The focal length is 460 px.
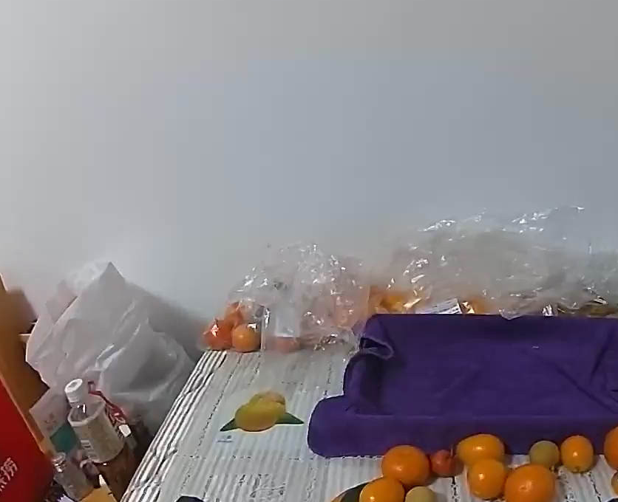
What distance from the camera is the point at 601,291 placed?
19.08 inches

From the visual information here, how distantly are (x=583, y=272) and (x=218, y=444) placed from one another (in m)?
0.49

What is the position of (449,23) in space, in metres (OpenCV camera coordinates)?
(0.164, -0.318, 0.543)

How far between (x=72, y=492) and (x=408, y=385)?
561 mm

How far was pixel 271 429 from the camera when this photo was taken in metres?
0.43

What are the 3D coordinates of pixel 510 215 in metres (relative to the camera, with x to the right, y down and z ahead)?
(0.261, -0.056, 0.563)

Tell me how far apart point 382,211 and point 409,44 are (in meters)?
0.24

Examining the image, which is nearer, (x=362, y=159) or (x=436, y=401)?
(x=436, y=401)

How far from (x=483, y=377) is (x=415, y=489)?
19.4 cm

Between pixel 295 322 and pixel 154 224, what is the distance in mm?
312

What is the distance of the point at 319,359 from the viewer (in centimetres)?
54.8

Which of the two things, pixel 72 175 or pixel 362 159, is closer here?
pixel 362 159

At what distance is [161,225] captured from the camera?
71.1cm

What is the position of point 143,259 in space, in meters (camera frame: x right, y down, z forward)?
(-0.279, 0.001, 0.735)

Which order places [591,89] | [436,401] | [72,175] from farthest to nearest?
[72,175] → [591,89] → [436,401]

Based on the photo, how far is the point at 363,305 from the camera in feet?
1.86

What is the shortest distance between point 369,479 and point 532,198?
0.45m

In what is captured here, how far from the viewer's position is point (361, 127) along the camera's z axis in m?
0.61

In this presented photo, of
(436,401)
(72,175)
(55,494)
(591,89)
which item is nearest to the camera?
(436,401)

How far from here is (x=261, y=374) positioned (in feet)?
1.75

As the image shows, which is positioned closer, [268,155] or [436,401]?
[436,401]

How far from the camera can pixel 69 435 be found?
0.64m

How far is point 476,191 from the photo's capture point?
603mm
